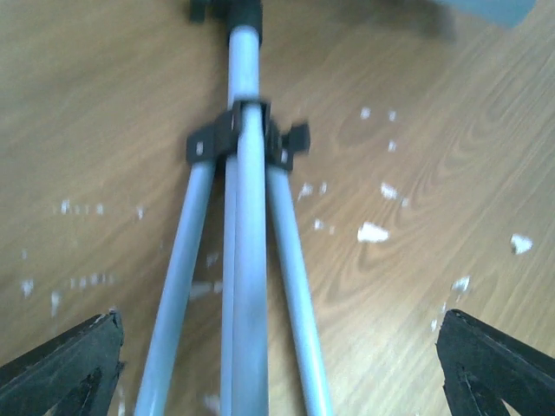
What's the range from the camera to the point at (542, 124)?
About 0.290 m
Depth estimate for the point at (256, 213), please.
About 0.146 m
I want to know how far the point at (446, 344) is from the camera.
About 0.091 m
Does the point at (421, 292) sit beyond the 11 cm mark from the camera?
Yes
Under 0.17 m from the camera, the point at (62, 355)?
Yes
